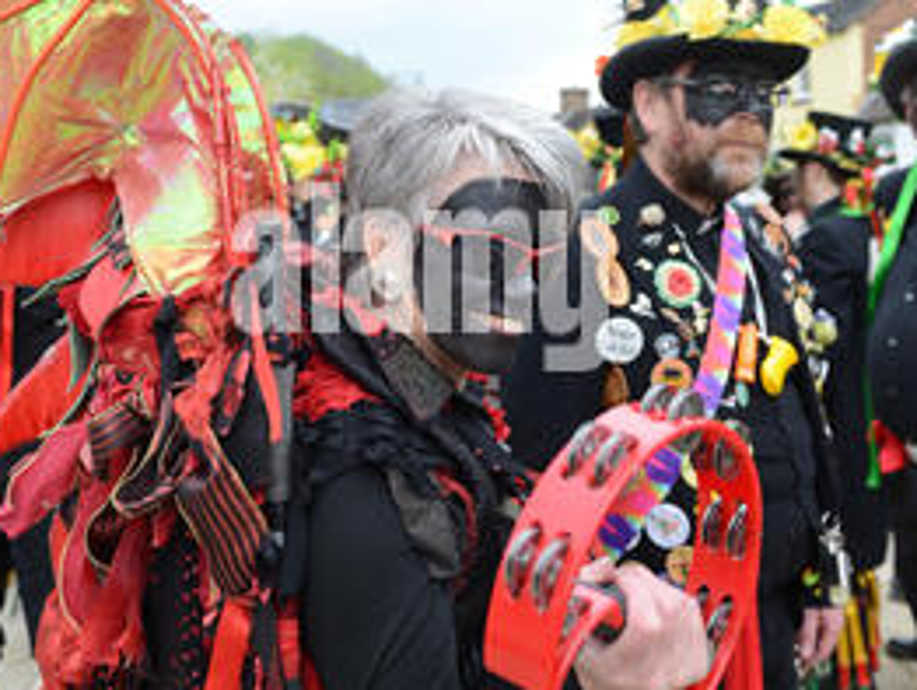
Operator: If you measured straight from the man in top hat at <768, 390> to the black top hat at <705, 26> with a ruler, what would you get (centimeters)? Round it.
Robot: About 62 centimeters.
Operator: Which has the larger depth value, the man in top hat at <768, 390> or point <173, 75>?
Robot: The man in top hat at <768, 390>.
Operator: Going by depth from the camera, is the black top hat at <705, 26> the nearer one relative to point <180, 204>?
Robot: No.
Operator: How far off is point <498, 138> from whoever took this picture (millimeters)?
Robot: About 1686 millimeters.
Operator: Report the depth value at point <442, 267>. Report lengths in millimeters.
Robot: About 1678 millimeters.
